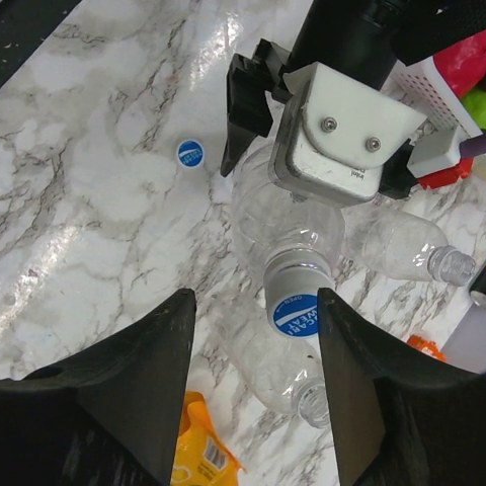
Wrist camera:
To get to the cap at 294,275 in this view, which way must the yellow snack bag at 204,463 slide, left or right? Right.
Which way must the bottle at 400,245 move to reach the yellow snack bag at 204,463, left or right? Left.
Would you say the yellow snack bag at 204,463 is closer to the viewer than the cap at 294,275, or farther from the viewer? Farther.
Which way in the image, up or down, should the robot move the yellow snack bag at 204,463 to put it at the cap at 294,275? Up.
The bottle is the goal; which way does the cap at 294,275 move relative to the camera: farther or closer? Farther.
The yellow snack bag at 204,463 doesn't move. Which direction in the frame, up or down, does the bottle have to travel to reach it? Down.
